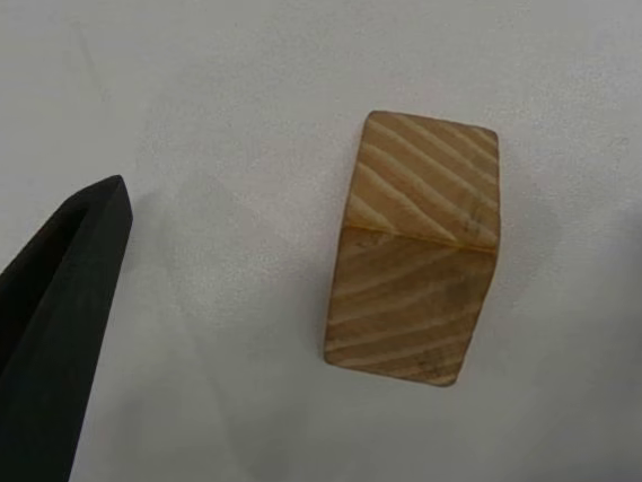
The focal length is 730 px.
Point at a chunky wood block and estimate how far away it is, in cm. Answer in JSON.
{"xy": [423, 203], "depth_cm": 11.5}
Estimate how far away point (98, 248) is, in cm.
10.6
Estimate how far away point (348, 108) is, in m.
0.135
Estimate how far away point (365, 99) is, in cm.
13.5
